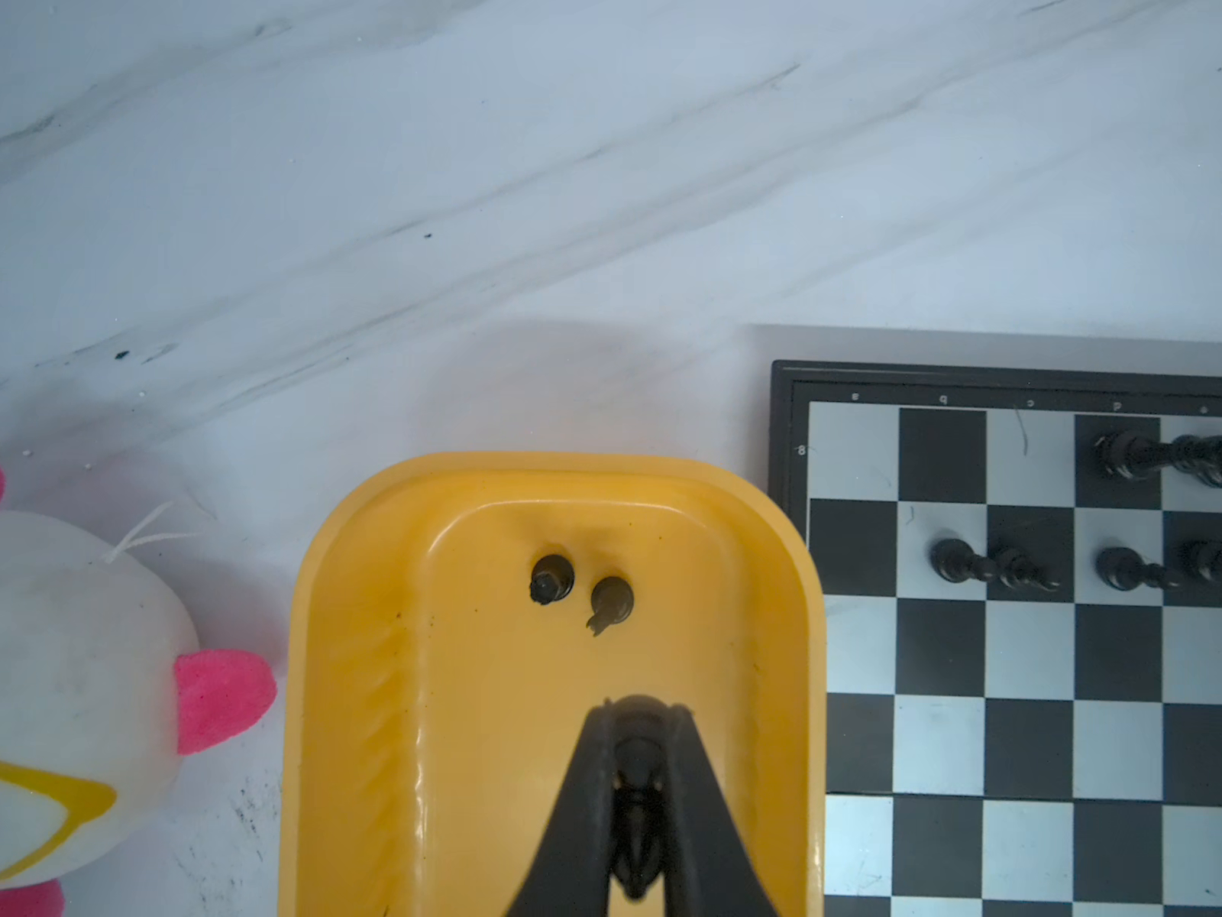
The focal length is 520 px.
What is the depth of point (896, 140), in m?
0.23
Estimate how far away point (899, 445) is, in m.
0.20
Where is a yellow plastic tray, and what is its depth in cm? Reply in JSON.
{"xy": [357, 635], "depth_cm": 18.0}
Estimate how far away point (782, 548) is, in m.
0.16
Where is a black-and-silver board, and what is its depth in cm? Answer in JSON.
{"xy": [1026, 746], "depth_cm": 20.2}
